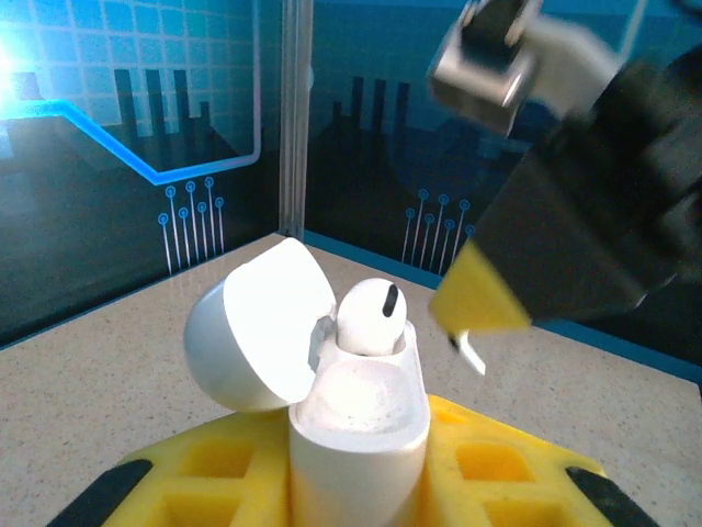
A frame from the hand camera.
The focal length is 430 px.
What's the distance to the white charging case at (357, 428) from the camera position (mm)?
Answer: 58 millimeters
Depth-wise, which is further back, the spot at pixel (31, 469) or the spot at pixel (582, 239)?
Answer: the spot at pixel (31, 469)
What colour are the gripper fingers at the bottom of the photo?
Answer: Yellow, with black parts
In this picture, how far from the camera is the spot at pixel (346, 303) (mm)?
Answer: 89 millimeters
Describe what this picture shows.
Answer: A robot gripper holds an open earbud case with one earbud sitting in it, while another robot arm holds a small white item nearby, in front of printed wall panels.
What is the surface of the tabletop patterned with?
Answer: It is covered in small speckles.
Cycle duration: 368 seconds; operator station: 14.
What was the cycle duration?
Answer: The cycle duration was 368 seconds.
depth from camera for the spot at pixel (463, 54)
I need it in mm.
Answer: 167 millimeters
